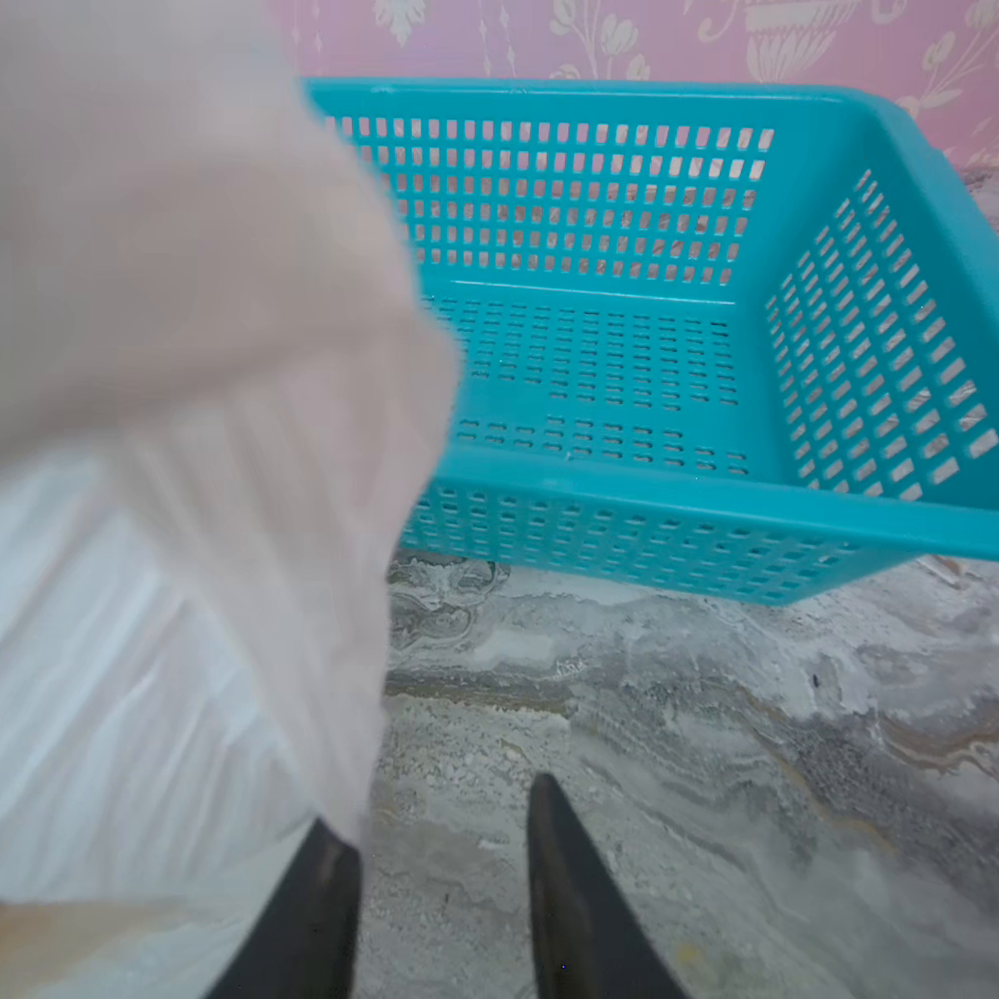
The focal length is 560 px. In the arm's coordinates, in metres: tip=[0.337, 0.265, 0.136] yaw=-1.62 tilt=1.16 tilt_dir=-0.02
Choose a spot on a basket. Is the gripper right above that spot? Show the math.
Basket: pixel (772, 397)
Spot straight below the gripper: (467, 899)
Error right in the picture: about 0.171 m
Error up in the picture: about 0.208 m
Picture right, in the arm's axes = (cos(yaw), sin(yaw)) = (cos(-1.62), sin(-1.62)) = (-0.049, -0.999)
Picture up, in the arm's axes = (-sin(yaw), cos(yaw)) = (0.999, -0.049)
Move = error right * picture right + error up * picture up = 0.171 * (-0.049, -0.999) + 0.208 * (0.999, -0.049) = (0.199, -0.181) m
Target = tip + move = (0.337, 0.265) + (0.199, -0.181) = (0.536, 0.084) m
Distance to move = sqrt(0.199^2 + (-0.181)^2) = 0.269 m
Lined up (within 0.02 m)? 0.269 >= 0.02, so no
